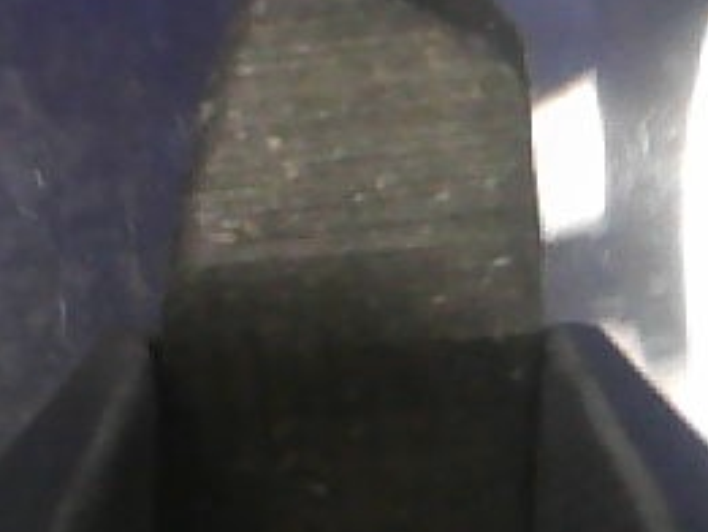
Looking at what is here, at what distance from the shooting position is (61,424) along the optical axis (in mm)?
101

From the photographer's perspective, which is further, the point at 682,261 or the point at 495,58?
the point at 682,261

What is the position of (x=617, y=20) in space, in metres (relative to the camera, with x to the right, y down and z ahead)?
(0.090, -0.084, 0.451)

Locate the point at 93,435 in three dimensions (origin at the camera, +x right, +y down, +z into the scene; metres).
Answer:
(-0.019, 0.012, 0.099)

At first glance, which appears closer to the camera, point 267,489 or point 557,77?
point 267,489

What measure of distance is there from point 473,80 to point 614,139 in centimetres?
32.2

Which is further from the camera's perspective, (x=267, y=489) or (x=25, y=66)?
(x=25, y=66)

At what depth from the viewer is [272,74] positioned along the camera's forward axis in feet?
0.372

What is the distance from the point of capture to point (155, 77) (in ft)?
1.357

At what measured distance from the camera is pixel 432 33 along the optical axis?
0.115m

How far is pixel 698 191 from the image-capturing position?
1.384 feet

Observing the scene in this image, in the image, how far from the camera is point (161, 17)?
0.424 metres

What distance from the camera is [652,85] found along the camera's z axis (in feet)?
1.441

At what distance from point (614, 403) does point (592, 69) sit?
0.350 m

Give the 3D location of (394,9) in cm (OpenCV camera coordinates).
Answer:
(0.4, -2.3, 11.6)

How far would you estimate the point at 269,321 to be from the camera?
11.3 centimetres

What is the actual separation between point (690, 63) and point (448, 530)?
0.356 metres

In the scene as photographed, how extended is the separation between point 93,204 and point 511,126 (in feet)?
0.948

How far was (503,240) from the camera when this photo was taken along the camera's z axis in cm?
11.2

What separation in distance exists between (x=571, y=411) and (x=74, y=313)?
0.278 metres

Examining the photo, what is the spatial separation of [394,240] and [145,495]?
0.029 meters
